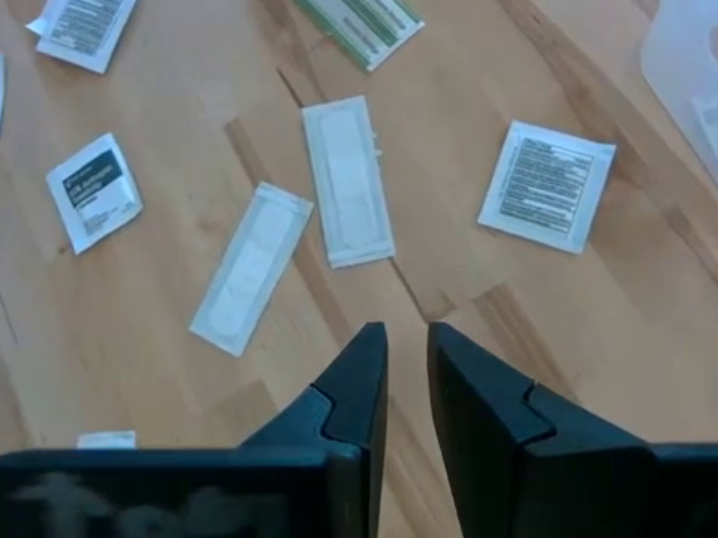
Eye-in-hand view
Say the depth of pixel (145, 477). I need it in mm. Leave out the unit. 33
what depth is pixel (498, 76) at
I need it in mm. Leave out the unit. 249
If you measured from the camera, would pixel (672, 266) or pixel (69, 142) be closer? pixel (672, 266)
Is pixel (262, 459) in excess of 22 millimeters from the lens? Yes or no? Yes
